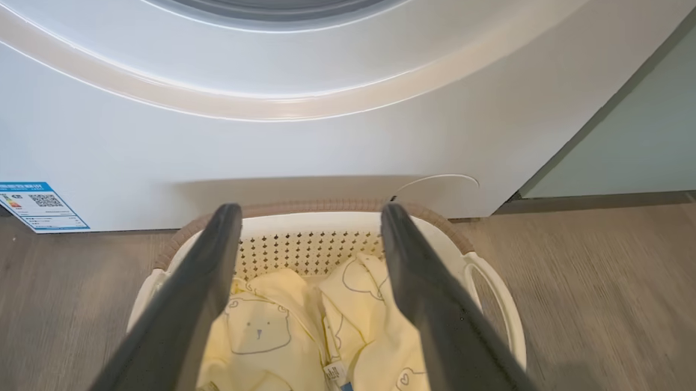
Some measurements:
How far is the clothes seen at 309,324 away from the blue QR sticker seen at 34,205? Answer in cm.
32.3

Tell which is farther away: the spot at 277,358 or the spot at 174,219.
spot at 174,219

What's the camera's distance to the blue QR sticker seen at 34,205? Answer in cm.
36.3

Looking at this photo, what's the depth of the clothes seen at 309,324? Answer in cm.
39.2

